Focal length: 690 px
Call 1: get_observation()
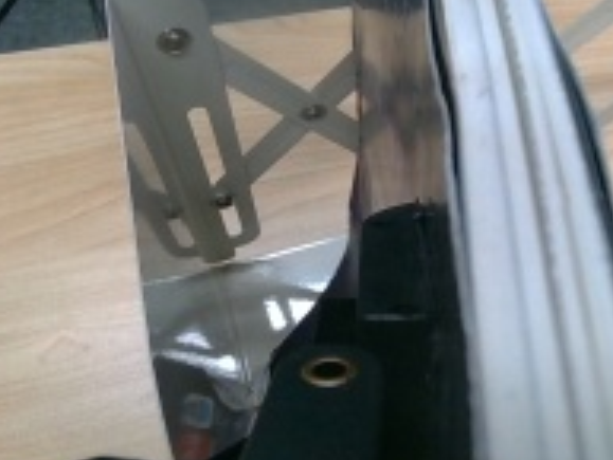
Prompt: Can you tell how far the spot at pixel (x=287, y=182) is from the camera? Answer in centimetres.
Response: 34.8

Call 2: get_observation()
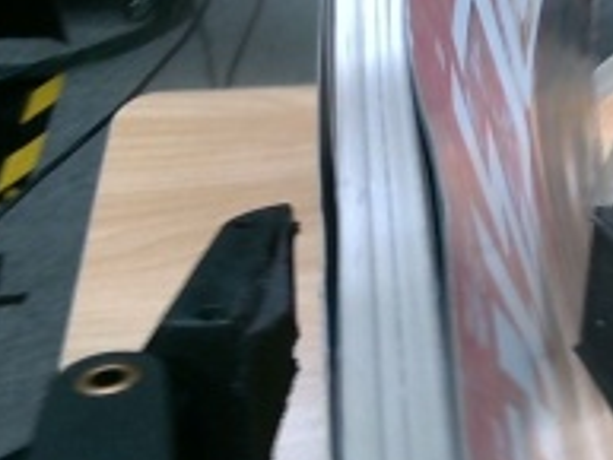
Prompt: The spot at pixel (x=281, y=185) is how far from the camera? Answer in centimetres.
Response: 36.4

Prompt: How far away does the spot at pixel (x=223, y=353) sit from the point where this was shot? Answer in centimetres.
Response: 7.4

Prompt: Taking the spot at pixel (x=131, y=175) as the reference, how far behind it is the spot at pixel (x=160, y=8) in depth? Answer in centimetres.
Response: 107.7

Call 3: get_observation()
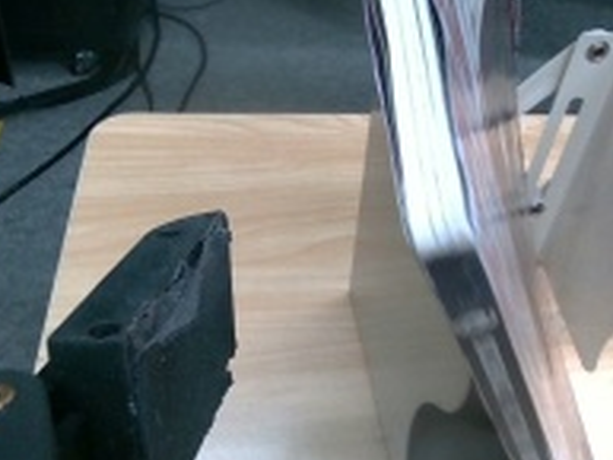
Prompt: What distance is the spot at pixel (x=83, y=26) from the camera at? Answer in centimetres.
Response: 145.2

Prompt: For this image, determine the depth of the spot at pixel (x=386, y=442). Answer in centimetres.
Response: 30.5

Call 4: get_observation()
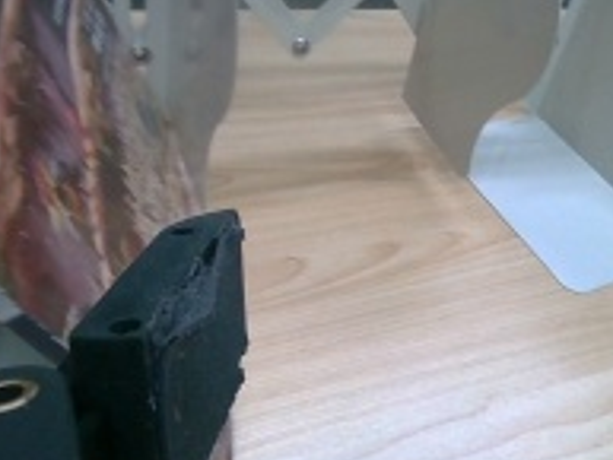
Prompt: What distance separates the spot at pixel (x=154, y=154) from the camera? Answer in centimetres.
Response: 29.9

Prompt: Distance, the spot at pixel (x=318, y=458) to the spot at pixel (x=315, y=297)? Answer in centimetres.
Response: 7.7

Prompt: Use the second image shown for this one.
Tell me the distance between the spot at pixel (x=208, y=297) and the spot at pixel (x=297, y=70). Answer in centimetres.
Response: 130.3

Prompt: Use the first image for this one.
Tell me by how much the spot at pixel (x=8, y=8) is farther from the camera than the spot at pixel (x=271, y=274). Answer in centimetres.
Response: 92.1

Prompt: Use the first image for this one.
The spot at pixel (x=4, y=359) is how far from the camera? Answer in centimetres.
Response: 31.7

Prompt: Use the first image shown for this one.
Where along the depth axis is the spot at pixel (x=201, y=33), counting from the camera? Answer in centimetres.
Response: 20.5

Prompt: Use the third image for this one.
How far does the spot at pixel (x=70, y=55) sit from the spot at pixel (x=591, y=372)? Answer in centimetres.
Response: 138.3

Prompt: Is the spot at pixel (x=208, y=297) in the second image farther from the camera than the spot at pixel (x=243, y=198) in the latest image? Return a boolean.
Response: false

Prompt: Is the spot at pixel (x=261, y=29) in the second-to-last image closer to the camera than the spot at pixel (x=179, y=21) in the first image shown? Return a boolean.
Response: false

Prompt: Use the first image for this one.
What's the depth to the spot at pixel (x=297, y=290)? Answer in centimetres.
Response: 32.2

